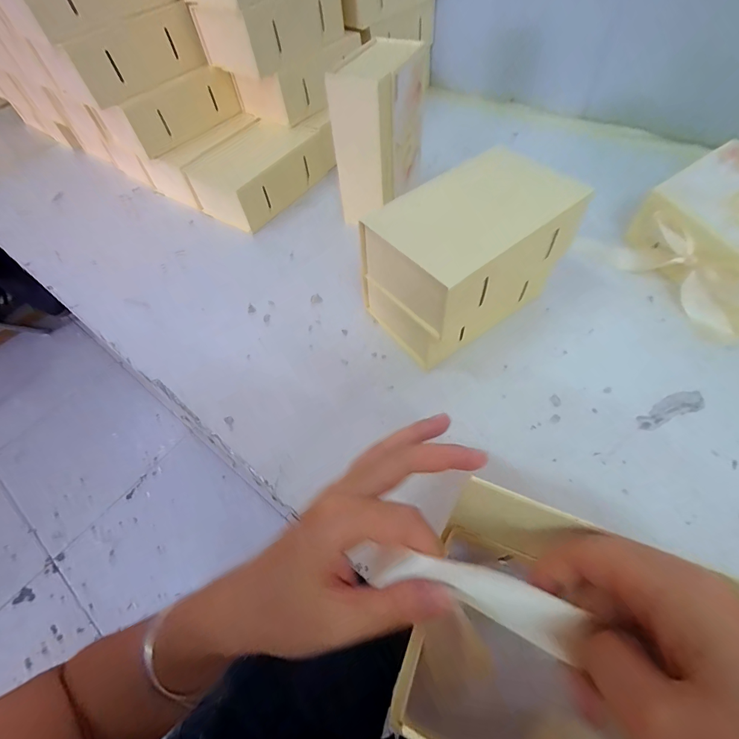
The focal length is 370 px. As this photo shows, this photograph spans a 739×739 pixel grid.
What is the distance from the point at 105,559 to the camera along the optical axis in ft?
3.161

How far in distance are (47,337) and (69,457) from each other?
1.655 feet

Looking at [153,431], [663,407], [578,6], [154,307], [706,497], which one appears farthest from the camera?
[153,431]

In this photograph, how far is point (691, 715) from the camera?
9.8 cm

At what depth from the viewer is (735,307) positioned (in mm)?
330

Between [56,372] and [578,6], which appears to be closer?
[578,6]

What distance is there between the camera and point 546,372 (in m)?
0.347

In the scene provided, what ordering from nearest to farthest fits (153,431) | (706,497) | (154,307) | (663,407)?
(706,497), (663,407), (154,307), (153,431)

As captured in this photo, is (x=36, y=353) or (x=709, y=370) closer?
(x=709, y=370)

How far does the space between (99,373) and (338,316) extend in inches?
48.41

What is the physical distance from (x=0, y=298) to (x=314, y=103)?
1.567m

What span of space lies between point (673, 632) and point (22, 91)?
0.921m

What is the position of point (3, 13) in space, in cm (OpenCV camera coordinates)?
(-39.5, -38.5, 40.4)

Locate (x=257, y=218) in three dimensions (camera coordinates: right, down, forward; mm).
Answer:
(-146, -197, 488)

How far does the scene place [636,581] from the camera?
0.409 feet

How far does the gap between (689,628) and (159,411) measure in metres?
1.303

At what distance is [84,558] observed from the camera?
0.963m

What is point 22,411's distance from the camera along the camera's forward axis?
4.001ft

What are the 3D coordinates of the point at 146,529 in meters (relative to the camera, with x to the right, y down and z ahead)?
(-0.597, 0.428, 1.000)

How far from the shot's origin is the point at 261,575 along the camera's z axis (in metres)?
0.186

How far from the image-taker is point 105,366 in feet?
4.158

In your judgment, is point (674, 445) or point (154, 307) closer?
point (674, 445)

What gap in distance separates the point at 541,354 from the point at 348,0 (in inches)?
21.11
